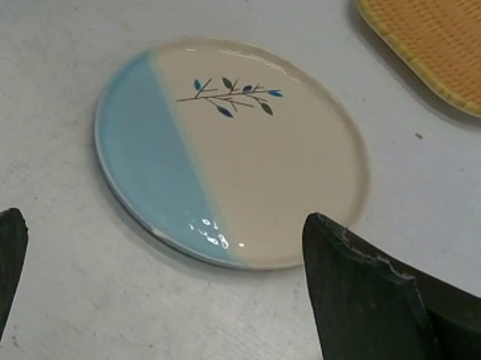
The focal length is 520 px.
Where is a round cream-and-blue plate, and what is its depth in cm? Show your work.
Location: (224, 146)
Endpoints: (104, 91), (357, 217)
Size in the image = √((357 - 104)² + (217 - 91)²) = 283 px
Actual size ≈ 20.3 cm
Depth = focal length × actual size / size in the image = 520 × 20.3 / 283 = 37.3 cm
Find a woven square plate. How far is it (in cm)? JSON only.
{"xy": [477, 50], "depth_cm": 52.8}
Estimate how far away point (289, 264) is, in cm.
33.2
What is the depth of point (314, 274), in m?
0.138
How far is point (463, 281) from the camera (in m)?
0.368
